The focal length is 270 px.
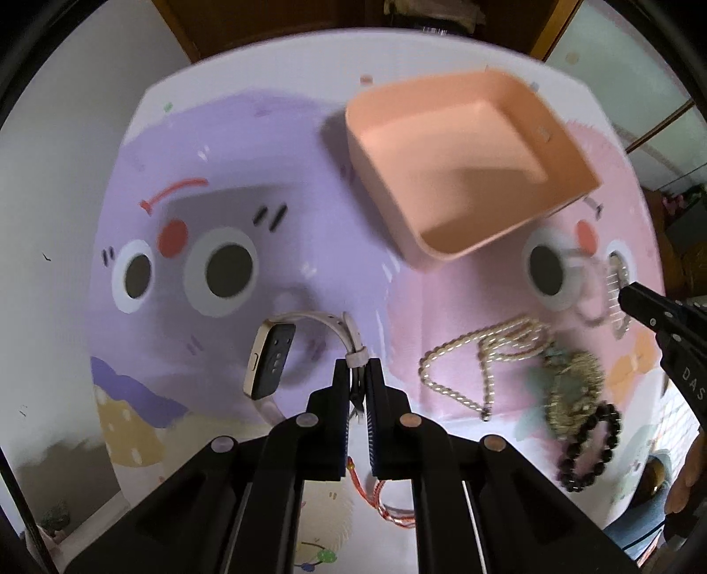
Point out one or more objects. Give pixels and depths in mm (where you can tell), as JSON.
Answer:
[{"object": "pearl bracelet", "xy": [617, 283]}, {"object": "red cord bracelet", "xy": [389, 504]}, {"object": "empty peach box", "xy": [469, 168], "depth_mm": 174}, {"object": "dark bead bracelet", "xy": [590, 451]}, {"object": "twisted pearl necklace", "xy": [482, 353]}, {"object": "gold-cased smartwatch", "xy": [271, 360], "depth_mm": 121}]

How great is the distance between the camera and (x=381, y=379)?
102 mm

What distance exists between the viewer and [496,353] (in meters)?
0.16

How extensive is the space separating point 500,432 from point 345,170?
8.60 inches

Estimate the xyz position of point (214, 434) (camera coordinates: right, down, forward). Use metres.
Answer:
(-0.099, 0.097, 0.161)

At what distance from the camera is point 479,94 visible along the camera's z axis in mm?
175

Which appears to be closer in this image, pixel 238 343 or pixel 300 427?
pixel 300 427

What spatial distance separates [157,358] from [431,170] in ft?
0.82

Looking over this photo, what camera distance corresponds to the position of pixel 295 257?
0.17 metres

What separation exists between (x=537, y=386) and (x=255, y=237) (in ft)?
0.75

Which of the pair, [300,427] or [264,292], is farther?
[264,292]

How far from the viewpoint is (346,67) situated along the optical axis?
190 mm

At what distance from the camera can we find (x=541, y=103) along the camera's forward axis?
13.8 cm

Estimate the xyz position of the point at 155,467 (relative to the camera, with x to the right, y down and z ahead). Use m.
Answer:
(-0.172, 0.147, 0.158)

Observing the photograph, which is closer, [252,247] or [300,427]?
[300,427]

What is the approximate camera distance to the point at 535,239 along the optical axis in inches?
6.73

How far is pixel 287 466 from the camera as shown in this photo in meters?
0.06

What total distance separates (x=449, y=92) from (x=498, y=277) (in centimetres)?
15.7
